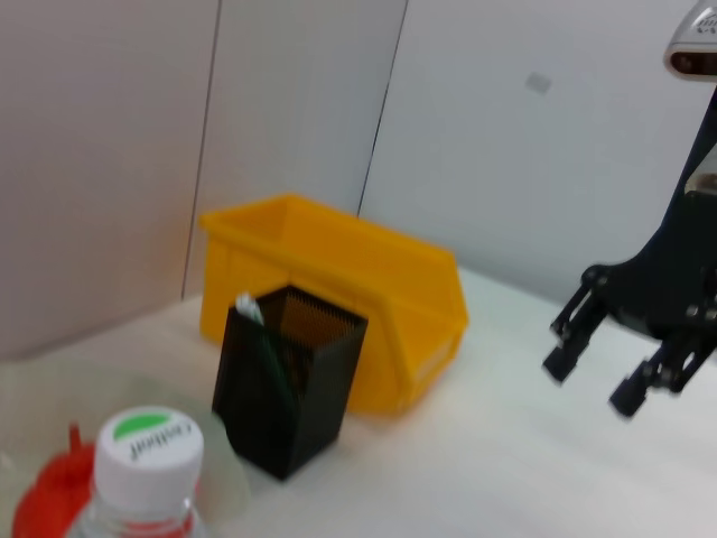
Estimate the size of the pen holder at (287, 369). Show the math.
Actual span ≈ 12.6 cm
Edges: (259, 466), (304, 293)
Span in pixels = √((304 - 259)² + (466 - 293)²) = 179 px
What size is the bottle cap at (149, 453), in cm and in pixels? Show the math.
Actual span ≈ 3.4 cm
Edges: (149, 407), (149, 513)
Span in pixels = 513 - 407 = 106 px
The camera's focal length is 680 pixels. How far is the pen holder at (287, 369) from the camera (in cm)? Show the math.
Depth = focal length × actual span / span in pixels = 680 × 12.6 / 179 = 47.9 cm
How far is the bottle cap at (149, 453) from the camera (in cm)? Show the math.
Depth = focal length × actual span / span in pixels = 680 × 3.4 / 106 = 21.8 cm
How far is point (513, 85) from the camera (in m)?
0.911
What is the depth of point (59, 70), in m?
0.465
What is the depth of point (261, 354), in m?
0.444
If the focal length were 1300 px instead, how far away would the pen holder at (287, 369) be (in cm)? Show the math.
Depth = focal length × actual span / span in pixels = 1300 × 12.6 / 179 = 91.5 cm
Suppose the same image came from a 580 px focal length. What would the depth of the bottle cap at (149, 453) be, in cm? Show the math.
Depth = focal length × actual span / span in pixels = 580 × 3.4 / 106 = 18.6 cm
